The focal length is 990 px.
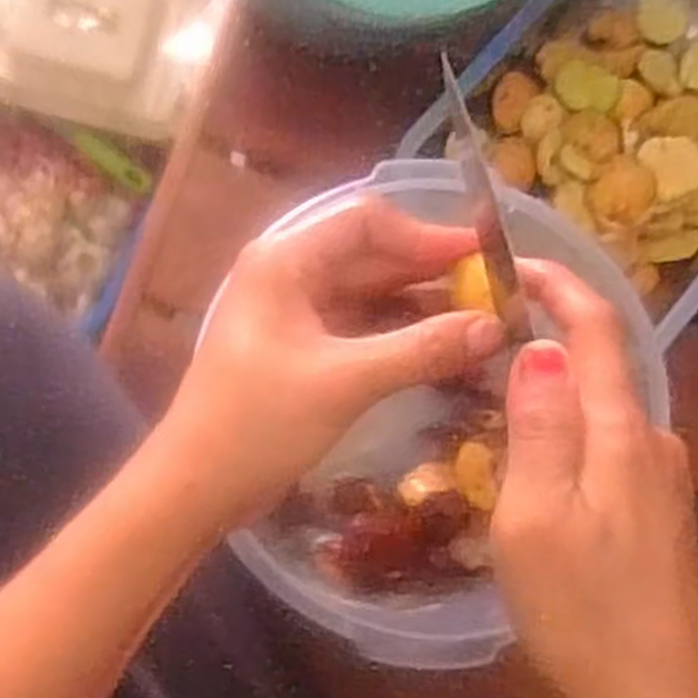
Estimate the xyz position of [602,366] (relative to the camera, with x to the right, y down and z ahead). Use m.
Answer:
(0.077, 0.007, 0.324)

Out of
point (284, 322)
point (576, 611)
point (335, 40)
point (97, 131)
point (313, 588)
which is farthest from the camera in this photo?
point (97, 131)

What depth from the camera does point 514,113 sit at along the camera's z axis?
2.020 feet

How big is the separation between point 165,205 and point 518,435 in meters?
0.33

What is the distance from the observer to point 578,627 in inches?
11.56

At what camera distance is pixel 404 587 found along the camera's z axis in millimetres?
458

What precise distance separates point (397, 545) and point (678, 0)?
0.40m

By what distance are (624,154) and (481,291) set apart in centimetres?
28.8

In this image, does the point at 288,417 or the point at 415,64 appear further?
the point at 415,64

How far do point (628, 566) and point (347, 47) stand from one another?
1.159 feet

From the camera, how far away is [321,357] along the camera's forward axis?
0.33 meters

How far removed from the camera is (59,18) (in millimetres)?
878

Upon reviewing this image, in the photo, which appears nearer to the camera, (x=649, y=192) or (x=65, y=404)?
(x=65, y=404)

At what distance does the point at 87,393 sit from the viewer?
19.71 inches

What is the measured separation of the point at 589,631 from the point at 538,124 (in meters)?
0.38

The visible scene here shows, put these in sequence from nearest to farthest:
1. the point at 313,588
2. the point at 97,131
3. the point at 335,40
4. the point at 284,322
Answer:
the point at 284,322, the point at 313,588, the point at 335,40, the point at 97,131

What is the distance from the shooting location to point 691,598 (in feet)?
1.02

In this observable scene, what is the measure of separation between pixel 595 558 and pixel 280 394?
4.18 inches

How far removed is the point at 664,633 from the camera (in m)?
0.29

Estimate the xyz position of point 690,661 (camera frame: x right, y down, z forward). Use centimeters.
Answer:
(9.7, 9.1, 29.6)

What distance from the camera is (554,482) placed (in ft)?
0.99

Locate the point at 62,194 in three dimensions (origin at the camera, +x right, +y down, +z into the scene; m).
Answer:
(-0.269, -0.145, 0.914)

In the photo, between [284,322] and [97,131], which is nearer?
[284,322]
